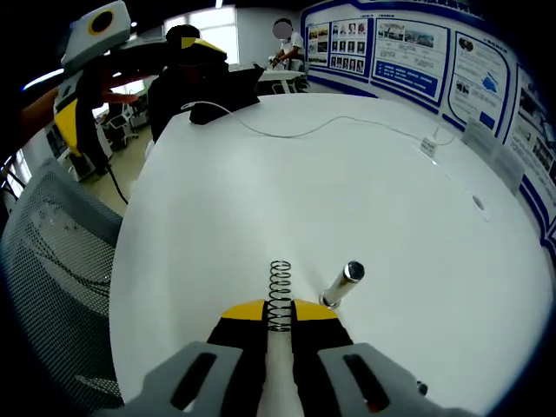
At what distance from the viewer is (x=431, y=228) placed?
6.75 inches

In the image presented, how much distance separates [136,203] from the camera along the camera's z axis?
205 mm

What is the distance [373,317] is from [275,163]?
220 millimetres

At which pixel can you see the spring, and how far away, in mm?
(280, 287), 137 mm

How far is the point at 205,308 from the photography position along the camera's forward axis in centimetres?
12.3

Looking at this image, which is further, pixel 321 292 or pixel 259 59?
pixel 259 59

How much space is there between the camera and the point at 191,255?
155mm

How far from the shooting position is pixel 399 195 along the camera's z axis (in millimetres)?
209

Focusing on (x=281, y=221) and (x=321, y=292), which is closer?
(x=321, y=292)

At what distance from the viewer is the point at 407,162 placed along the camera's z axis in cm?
27.1

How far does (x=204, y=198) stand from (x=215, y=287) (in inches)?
4.44

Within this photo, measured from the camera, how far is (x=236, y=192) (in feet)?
0.696

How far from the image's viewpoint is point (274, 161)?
0.256m

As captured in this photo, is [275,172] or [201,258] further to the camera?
[275,172]

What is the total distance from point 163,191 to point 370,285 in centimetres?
27.2

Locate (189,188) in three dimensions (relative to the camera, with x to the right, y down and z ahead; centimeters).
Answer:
(-12.1, -3.6, 22.1)

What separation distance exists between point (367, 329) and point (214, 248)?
149mm

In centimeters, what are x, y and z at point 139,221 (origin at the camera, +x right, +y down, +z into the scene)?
(-18.0, 0.9, 18.3)
